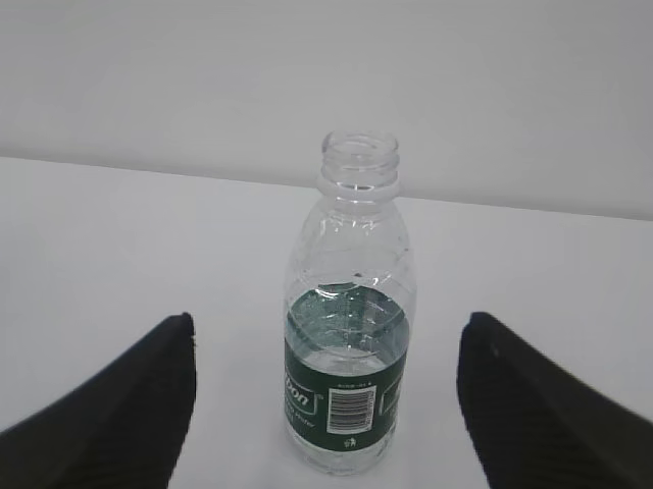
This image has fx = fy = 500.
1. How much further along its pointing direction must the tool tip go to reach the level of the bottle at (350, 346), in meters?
0.070
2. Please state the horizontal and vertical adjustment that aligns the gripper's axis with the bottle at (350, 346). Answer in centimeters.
1.2 right; 6.0 down
